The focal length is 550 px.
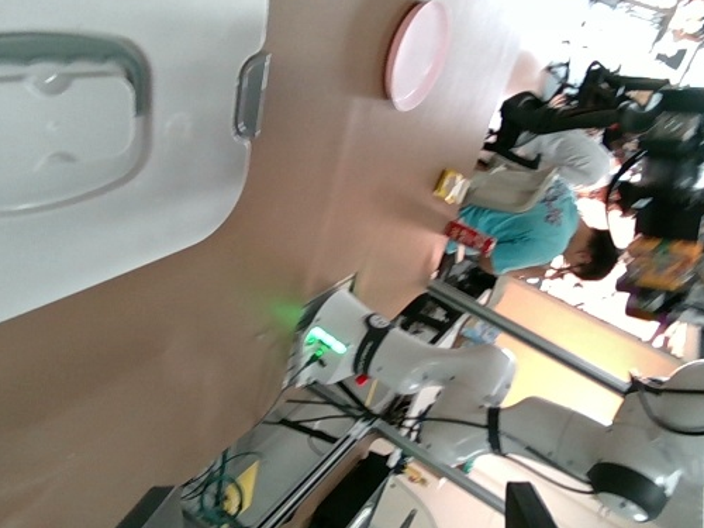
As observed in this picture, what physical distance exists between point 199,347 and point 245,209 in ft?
0.702

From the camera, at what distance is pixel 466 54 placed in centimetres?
111.3

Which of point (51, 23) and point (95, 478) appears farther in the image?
point (95, 478)

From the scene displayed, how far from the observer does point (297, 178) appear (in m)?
0.802

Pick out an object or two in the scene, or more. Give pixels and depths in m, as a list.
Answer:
- box (97, 223): 0.359 m

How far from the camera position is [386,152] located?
3.300ft

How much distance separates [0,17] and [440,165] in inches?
42.55

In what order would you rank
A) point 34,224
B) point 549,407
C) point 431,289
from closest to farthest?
point 34,224
point 549,407
point 431,289

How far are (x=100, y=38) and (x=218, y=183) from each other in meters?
0.144

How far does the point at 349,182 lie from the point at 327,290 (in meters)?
0.230

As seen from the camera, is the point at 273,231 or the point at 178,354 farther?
the point at 273,231

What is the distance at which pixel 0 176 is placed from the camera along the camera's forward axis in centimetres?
29.6

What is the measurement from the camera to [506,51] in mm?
1295

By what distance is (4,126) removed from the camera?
0.943 ft

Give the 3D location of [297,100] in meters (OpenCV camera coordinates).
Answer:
(-0.069, -0.211, 0.719)

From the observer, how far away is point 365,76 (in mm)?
828

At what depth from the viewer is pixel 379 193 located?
1062 millimetres

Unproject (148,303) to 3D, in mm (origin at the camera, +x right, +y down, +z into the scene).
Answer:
(-241, 47, 658)
